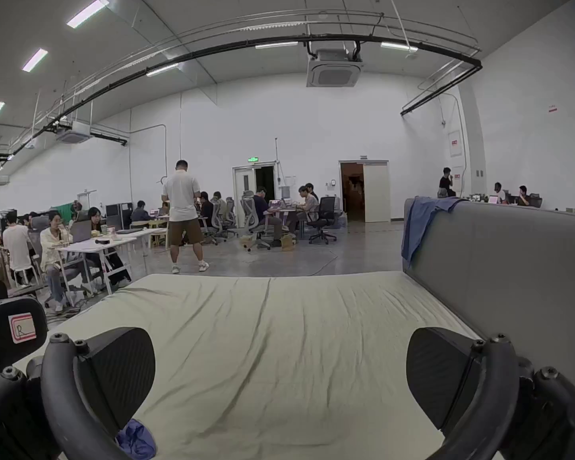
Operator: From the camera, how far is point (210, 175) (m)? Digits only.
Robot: 7.36
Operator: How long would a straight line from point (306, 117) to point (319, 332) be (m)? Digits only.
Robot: 7.35
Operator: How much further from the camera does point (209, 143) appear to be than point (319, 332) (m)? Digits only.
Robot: 6.32
